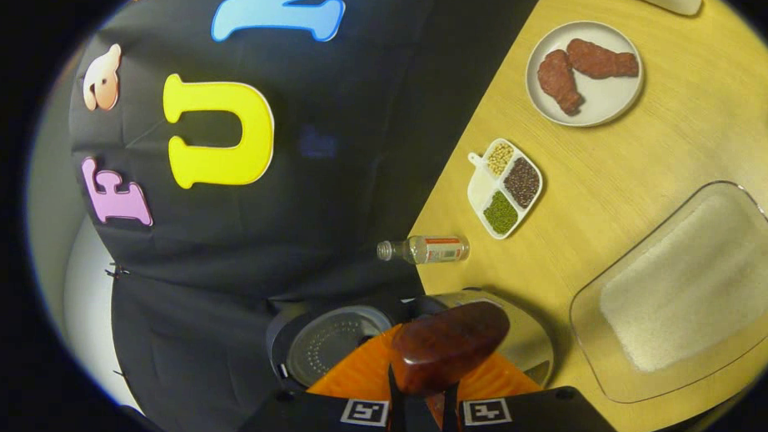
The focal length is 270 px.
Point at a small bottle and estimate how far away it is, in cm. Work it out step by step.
Location: (426, 249)
Edge pixels: (376, 250), (469, 250)
Apparent size = 469 - 376 = 93 px
Real size ≈ 19.8 cm
Depth = focal length × real size / apparent size = 270 × 19.8 / 93 = 57.5 cm
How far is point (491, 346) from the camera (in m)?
0.073
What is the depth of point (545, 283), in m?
0.389
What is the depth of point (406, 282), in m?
0.959
